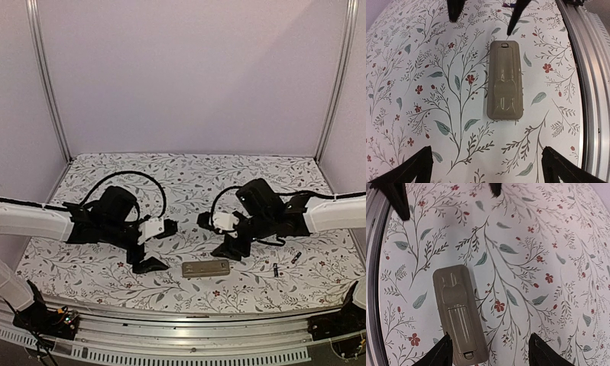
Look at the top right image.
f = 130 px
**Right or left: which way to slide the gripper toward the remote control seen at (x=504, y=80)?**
Right.

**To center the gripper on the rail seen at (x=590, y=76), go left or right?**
I'm going with right.

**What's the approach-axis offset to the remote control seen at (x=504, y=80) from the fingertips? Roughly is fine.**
That'd be 10 cm.

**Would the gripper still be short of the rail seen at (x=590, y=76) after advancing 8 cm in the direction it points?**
Yes

